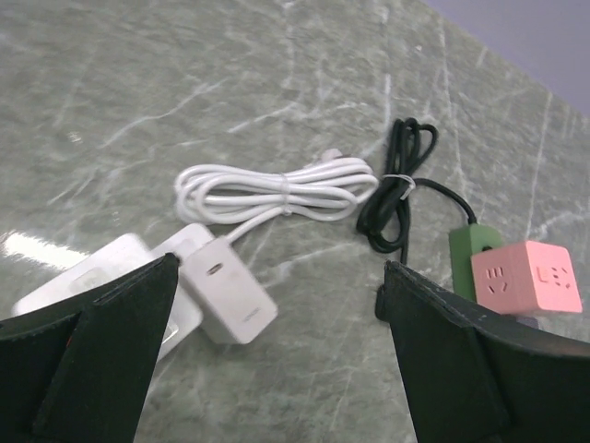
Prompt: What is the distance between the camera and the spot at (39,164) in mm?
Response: I'd estimate 250 mm.

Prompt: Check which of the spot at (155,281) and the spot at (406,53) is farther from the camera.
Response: Looks like the spot at (406,53).

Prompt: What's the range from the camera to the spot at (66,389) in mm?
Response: I'd estimate 78 mm.

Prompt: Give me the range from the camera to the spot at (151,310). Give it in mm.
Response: Maybe 124 mm.

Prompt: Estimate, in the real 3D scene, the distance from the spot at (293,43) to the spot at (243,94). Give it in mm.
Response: Roughly 96 mm.

